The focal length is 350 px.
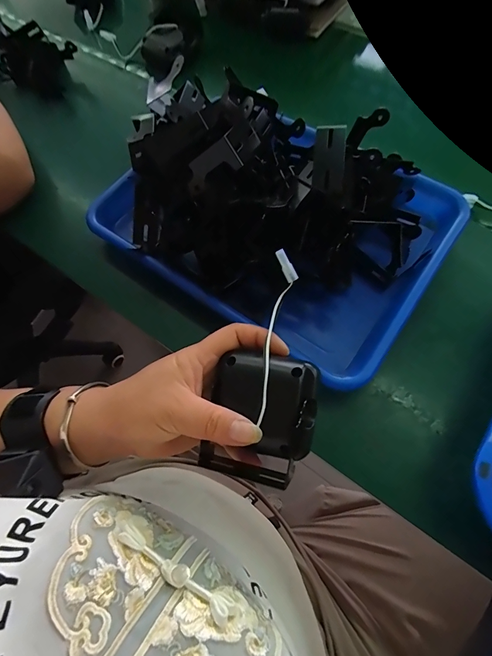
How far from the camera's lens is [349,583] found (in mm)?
424

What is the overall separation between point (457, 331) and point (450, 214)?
119 mm

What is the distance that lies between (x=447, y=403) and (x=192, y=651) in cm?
25.2

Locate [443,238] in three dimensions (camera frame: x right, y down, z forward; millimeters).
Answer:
(189, -86, 333)

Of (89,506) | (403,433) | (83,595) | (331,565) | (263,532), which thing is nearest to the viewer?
(83,595)

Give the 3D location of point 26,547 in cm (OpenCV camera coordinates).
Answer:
(-11.0, 11.0, 17.5)

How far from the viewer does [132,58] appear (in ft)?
1.710

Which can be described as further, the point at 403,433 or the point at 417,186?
the point at 417,186

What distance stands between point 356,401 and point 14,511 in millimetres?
250

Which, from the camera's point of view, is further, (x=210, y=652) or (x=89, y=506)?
(x=89, y=506)

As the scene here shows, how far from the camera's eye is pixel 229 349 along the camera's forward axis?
0.246 meters

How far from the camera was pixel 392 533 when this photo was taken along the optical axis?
46.5 centimetres

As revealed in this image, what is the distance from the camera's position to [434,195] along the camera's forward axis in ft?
1.161

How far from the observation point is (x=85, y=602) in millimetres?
170

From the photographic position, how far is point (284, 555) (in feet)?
1.188

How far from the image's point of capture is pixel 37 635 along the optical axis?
0.154 meters

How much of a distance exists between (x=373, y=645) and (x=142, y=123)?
605mm

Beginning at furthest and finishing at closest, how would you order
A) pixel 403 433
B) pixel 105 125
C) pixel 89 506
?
pixel 105 125 → pixel 403 433 → pixel 89 506

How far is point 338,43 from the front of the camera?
548 millimetres

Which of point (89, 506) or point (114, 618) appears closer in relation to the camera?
point (114, 618)

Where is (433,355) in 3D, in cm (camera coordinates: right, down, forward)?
(17.0, 2.5, 31.7)

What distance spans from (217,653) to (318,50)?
2.280 feet

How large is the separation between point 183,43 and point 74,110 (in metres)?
0.187
